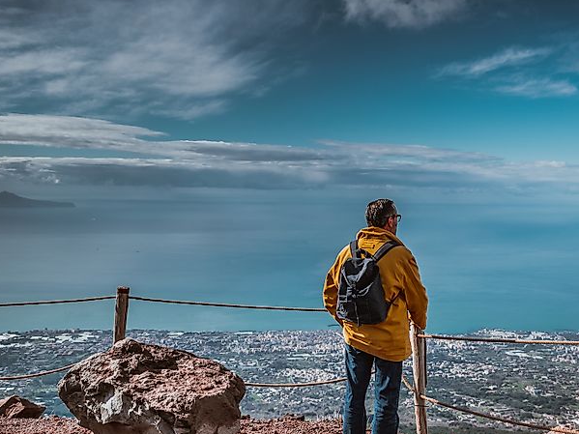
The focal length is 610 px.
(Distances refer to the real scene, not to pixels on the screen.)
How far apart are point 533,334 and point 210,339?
1548cm

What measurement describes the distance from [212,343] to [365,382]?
756 inches

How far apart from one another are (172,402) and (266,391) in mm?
11114

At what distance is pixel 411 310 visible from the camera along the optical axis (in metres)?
4.22

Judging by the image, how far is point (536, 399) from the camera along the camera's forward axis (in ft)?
55.0

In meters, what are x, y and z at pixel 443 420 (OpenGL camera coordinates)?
(3.82, -5.07, -14.85)

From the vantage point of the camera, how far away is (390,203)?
14.1 feet

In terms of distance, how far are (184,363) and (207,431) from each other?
71 cm

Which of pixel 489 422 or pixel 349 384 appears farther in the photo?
pixel 489 422

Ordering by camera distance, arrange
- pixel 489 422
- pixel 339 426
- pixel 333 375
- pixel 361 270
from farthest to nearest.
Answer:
pixel 333 375
pixel 489 422
pixel 339 426
pixel 361 270

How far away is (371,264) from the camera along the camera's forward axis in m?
4.10

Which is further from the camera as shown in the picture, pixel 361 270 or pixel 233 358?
pixel 233 358

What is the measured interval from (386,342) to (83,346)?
1999 centimetres

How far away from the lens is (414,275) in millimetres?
4145

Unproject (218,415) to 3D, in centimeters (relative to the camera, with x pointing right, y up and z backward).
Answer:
(-48, -135, -414)

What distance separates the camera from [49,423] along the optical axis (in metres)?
6.99

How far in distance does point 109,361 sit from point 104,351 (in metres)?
0.20

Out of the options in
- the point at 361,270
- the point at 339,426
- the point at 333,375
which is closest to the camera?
the point at 361,270

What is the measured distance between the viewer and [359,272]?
416cm

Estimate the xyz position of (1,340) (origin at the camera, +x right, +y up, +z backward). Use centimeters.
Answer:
(-1051, -454, -2285)

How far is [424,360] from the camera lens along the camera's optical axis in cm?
487

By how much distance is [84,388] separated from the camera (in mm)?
4431

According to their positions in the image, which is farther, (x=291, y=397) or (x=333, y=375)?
(x=333, y=375)
